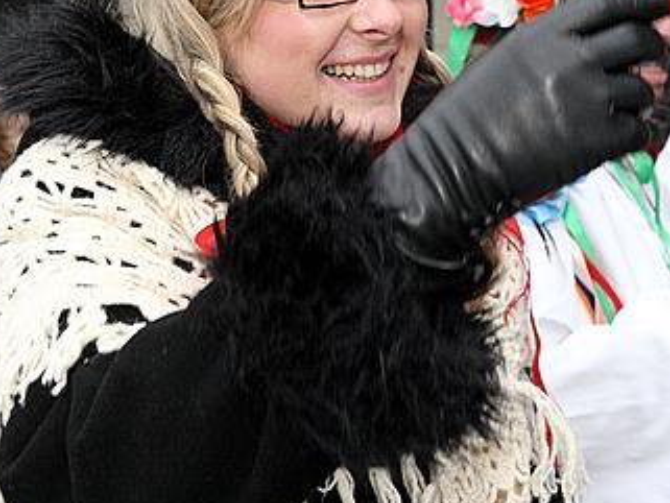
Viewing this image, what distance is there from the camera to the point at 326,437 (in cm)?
105

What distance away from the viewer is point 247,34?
4.55ft

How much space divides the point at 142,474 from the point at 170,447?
31 millimetres

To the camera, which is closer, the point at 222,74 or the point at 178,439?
the point at 178,439

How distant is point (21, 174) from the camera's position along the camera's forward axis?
1.34 meters

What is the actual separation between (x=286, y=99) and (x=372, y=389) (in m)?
0.42

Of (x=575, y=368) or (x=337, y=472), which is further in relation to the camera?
(x=575, y=368)

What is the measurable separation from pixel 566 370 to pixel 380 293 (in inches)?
33.4

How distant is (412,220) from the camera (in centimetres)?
110

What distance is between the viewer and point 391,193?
3.65 feet

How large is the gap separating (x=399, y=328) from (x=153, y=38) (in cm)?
47

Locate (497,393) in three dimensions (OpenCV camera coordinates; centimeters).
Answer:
(12, 11, 114)

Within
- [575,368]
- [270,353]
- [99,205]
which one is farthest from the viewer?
[575,368]

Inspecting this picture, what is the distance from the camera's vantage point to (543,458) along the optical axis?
1361mm

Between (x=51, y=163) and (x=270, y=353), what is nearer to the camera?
(x=270, y=353)

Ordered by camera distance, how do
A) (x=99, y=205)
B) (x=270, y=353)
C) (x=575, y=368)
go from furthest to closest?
(x=575, y=368)
(x=99, y=205)
(x=270, y=353)

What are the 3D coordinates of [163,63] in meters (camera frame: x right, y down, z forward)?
(-0.16, -0.17, 1.39)

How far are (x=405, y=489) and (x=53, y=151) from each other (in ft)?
1.40

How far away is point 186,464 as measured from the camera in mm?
1078

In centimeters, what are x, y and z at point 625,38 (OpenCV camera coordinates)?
(22, -16, 114)

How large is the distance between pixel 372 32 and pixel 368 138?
0.22 metres

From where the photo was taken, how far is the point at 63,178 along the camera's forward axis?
4.30 ft

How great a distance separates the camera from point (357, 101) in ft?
4.60
